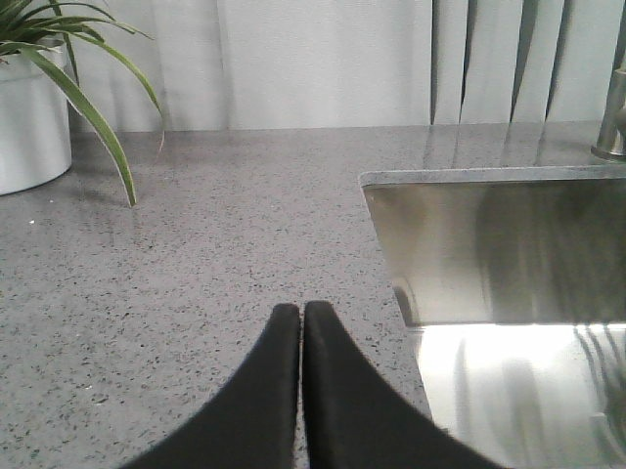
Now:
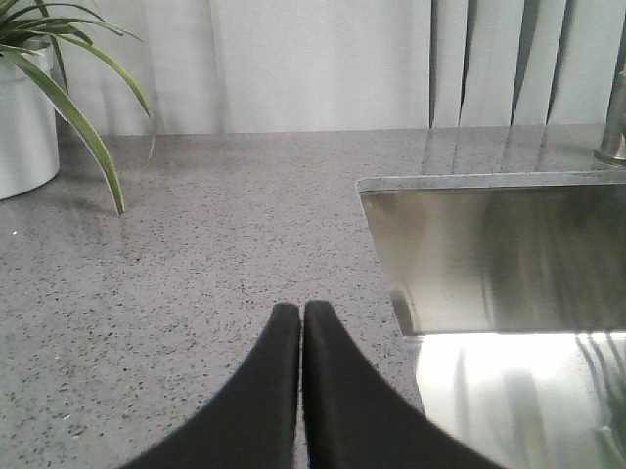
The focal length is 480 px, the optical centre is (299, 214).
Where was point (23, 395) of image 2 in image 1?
[48, 368]
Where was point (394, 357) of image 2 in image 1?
[394, 335]
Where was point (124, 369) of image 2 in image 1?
[141, 345]
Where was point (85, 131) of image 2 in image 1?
[99, 125]
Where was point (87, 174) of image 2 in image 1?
[99, 168]
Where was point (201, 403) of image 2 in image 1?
[213, 374]
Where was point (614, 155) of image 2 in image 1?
[610, 151]
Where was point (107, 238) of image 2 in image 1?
[120, 228]
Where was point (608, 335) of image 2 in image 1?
[606, 326]
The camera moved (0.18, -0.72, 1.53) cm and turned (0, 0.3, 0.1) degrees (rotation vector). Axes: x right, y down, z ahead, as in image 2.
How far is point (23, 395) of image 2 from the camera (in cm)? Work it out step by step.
Match in image 1: (48, 368)
Lens distortion: small
With the camera's turn undone = (48, 368) rotated by (0, -0.3, -0.1) degrees = (45, 369)
Parallax in y = 369 - 395 = -26 px
Pixels from centre = 369 - 214 = 155 px
Depth = (focal length × move down - pixels from centre × move ahead) / parallax = (480 × (-0.72) - 155 × 1.53) / (-26) = (-345.6 - 237.15) / (-26) = -582.75 / (-26) = 22.4 cm
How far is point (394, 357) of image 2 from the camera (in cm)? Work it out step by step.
Match in image 1: (394, 335)
Lens distortion: small
With the camera's turn undone = (394, 335) rotated by (0, -0.3, -0.1) degrees = (392, 335)
Parallax in y = 335 - 357 = -22 px
Pixels from centre = 335 - 214 = 121 px
Depth = (focal length × move down - pixels from centre × move ahead) / parallax = (480 × (-0.72) - 121 × 1.53) / (-22) = (-345.6 - 185.13) / (-22) = -530.73 / (-22) = 24.1 cm
